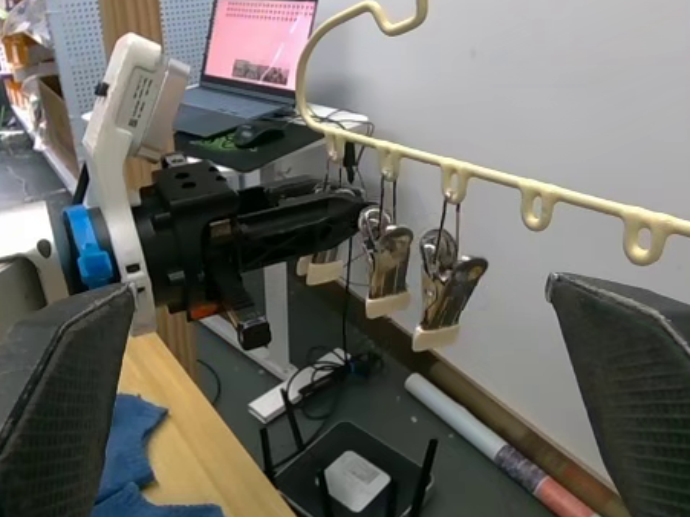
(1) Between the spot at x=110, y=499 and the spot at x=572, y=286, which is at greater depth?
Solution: spot at x=110, y=499
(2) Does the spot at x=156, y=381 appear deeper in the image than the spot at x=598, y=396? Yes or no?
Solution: yes
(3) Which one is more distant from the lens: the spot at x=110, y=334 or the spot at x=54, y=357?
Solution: spot at x=110, y=334
